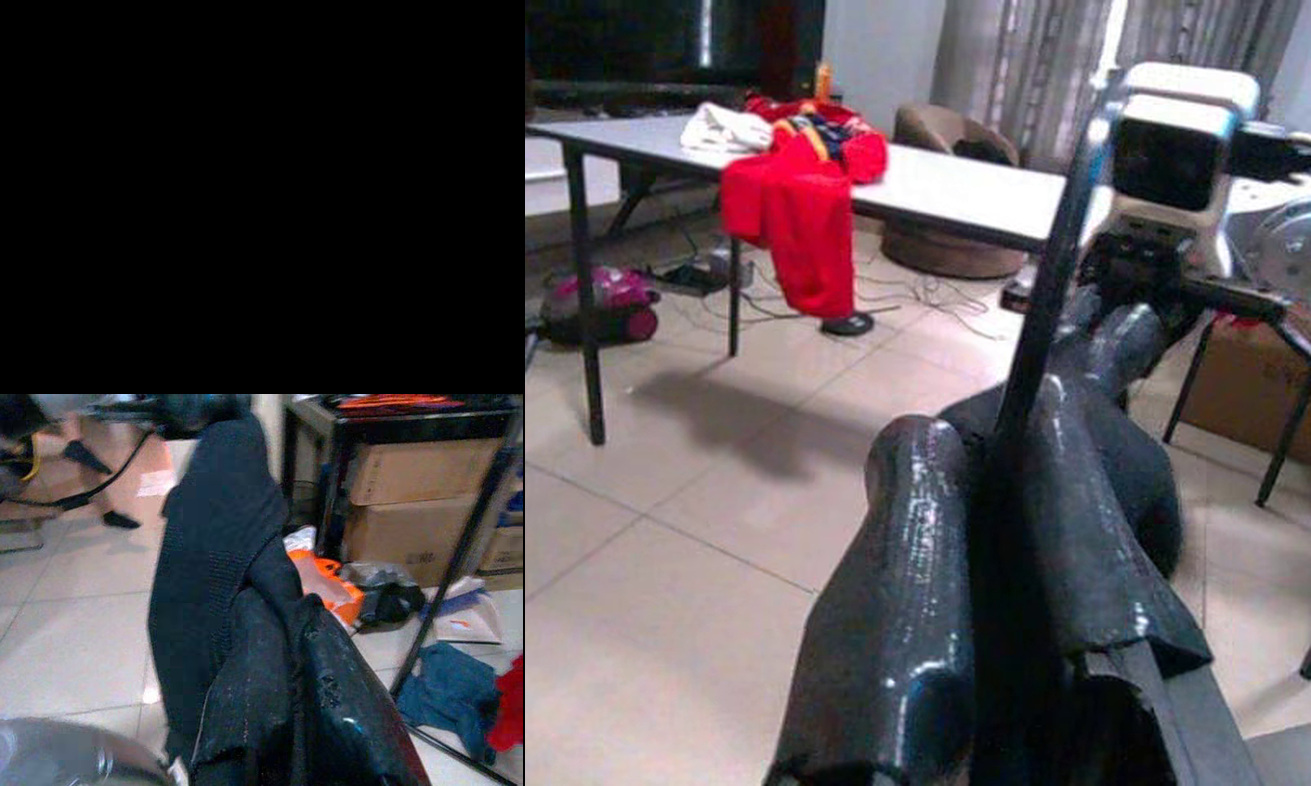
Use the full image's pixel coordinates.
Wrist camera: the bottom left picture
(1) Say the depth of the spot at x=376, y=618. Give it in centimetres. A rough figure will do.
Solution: About 109 cm
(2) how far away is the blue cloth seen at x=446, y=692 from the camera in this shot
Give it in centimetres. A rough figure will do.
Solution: About 90 cm
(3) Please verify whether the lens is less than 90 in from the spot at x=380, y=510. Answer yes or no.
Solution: Yes
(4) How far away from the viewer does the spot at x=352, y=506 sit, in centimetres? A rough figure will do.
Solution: About 110 cm
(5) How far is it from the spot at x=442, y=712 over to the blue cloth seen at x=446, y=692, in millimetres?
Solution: About 57 mm
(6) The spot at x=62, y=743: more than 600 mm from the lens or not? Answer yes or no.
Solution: No
